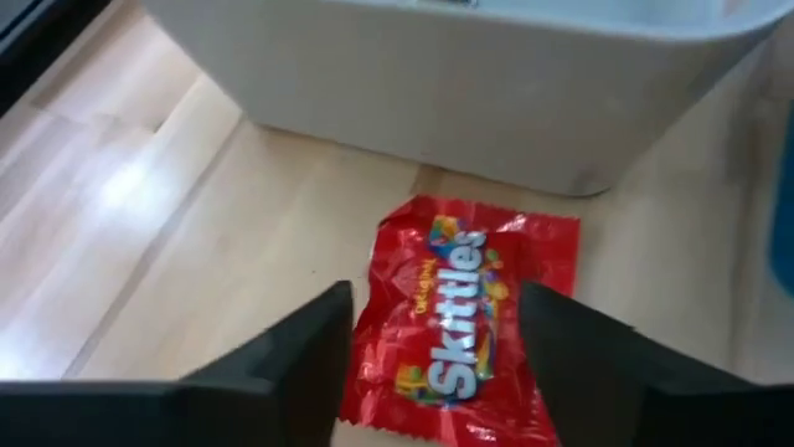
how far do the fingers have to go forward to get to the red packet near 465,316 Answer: 1.9 centimeters or so.
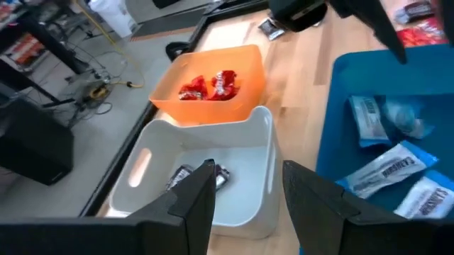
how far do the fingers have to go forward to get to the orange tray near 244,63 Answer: 32.4 centimeters or so.
